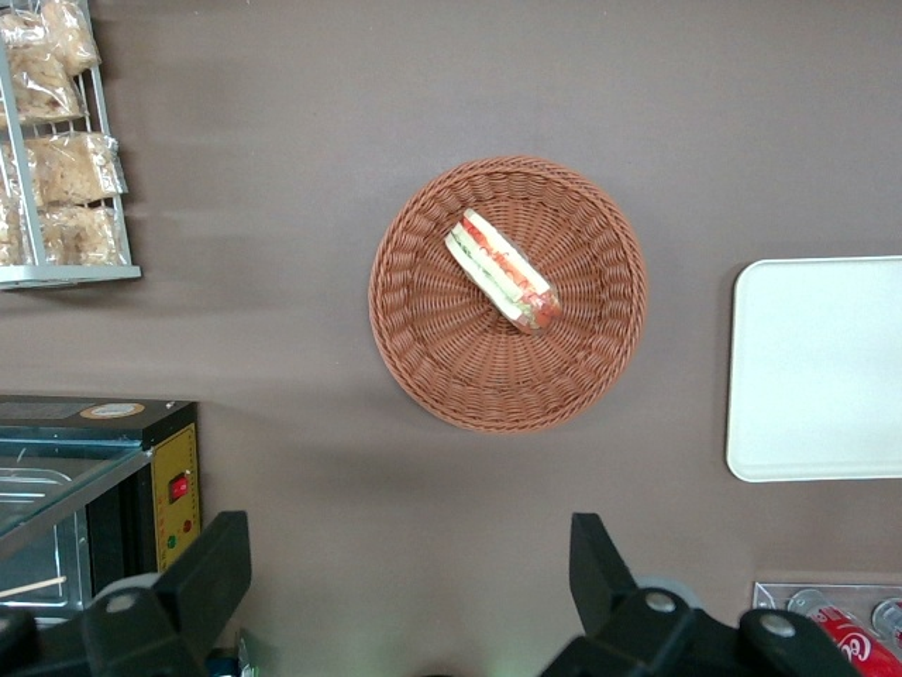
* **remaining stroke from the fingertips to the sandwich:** 37.7 centimeters
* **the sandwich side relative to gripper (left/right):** right
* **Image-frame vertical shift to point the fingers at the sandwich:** up
